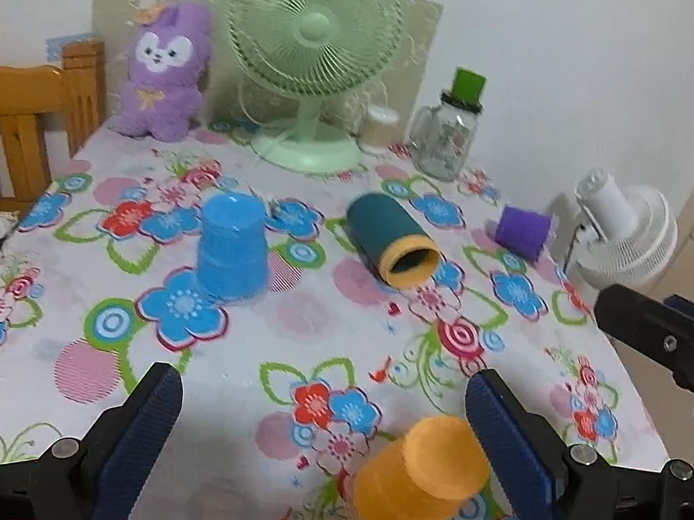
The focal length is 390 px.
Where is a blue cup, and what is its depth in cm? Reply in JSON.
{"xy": [232, 265], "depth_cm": 31.6}
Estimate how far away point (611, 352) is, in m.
0.38
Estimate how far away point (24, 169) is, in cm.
60.6
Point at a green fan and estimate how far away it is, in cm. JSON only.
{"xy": [314, 7], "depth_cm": 37.5}
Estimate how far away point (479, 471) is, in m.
0.17
